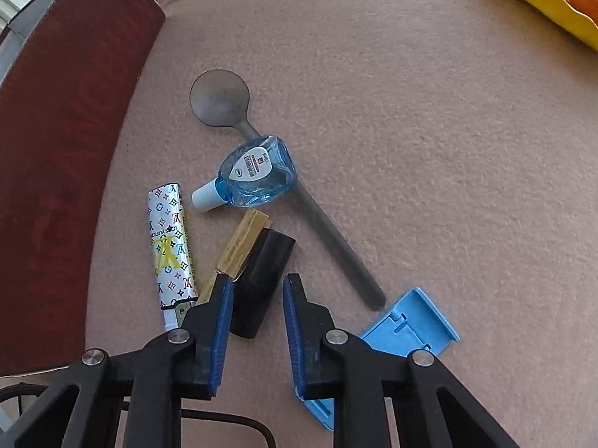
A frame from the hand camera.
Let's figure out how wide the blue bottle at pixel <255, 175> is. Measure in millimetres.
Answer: 28 millimetres
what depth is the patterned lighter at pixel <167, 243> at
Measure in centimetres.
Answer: 14.7 centimetres
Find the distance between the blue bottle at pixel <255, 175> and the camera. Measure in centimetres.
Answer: 13.0 centimetres
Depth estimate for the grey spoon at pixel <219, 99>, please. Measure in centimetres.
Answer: 16.3 centimetres
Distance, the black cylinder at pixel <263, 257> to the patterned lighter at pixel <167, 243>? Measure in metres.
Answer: 0.054 metres
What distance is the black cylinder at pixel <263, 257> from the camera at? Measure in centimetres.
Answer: 12.8 centimetres
